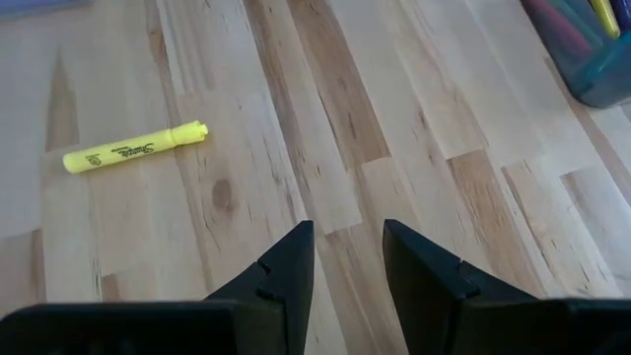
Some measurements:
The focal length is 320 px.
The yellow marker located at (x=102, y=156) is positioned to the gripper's left.
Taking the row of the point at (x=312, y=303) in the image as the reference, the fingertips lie above it.
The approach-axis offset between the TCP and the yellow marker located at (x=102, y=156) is 6.5 inches.
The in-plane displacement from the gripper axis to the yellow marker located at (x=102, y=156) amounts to 7.9 inches left and 0.9 inches down.
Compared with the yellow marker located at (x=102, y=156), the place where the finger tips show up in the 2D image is lower.
